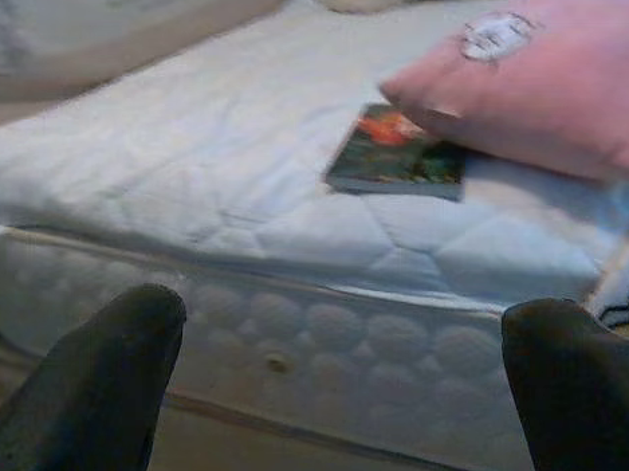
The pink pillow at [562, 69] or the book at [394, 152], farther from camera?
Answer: book
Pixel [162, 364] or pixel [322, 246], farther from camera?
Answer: pixel [322, 246]
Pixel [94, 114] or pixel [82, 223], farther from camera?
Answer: pixel [94, 114]
